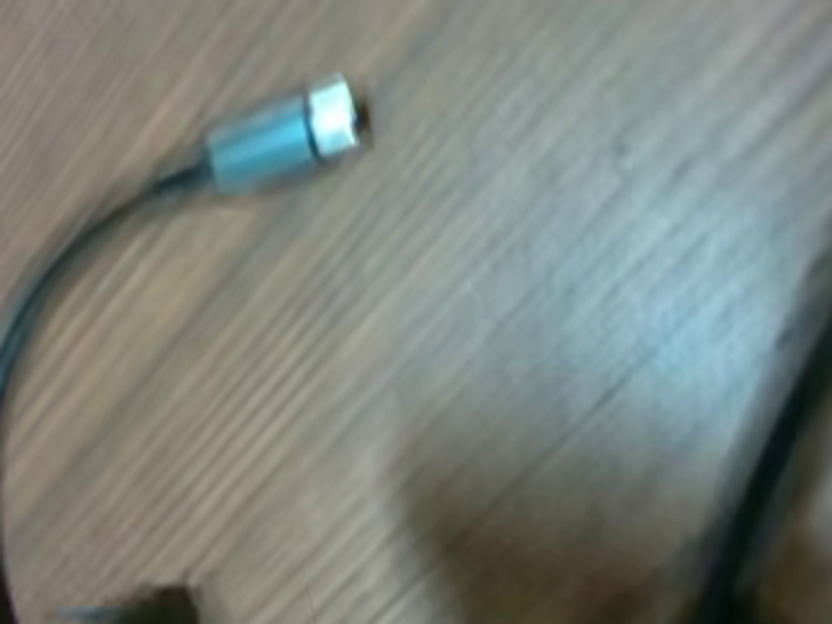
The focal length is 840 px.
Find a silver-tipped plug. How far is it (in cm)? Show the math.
Pixel: (299, 132)
Opposite edges: (273, 104), (302, 176)
Size in pixels = √((302 - 273)² + (176 - 104)²) = 78 px
Physical size ≈ 1.3 cm
Depth = focal length × physical size / size in pixels = 840 × 1.3 / 78 = 14.0 cm
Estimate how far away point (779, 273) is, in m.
0.114
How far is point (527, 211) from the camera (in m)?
0.128
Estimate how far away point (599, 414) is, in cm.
12.4
